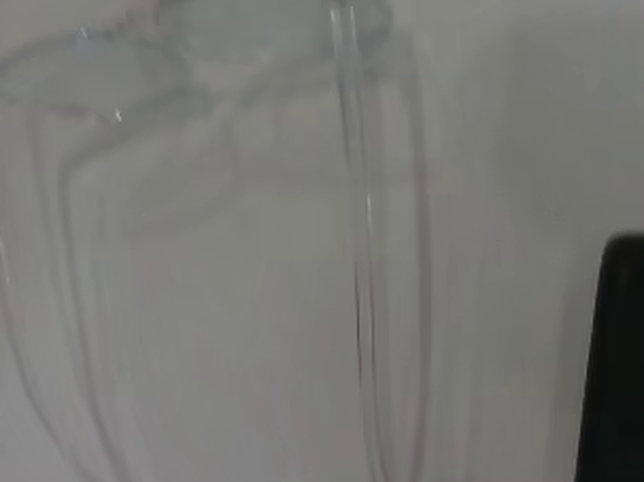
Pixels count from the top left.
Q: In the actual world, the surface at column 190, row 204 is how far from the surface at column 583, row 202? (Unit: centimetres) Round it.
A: 13 cm.
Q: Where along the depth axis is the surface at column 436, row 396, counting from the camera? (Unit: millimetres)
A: 321 mm.
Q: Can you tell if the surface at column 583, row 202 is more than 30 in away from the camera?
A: No.
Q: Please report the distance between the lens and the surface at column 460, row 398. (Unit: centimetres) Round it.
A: 32 cm.
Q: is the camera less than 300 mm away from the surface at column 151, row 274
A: No.
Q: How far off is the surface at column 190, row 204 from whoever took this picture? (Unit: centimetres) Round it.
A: 38 cm.
